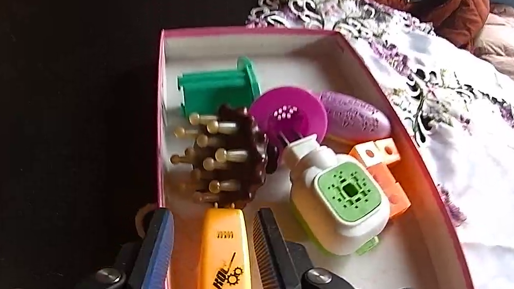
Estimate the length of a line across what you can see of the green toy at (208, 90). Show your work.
Actual size: about 5.7 cm
Edges: (182, 97), (257, 79)
Size in pixels = sqrt((257 - 182)^2 + (97 - 79)^2) = 77 px
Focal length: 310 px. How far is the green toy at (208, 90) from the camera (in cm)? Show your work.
Depth = focal length * actual size / size in pixels = 310 * 5.7 / 77 = 22.9 cm
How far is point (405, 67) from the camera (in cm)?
32.8
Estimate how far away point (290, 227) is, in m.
0.19
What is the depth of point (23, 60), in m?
0.30
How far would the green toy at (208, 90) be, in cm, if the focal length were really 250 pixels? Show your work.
Depth = focal length * actual size / size in pixels = 250 * 5.7 / 77 = 18.5 cm
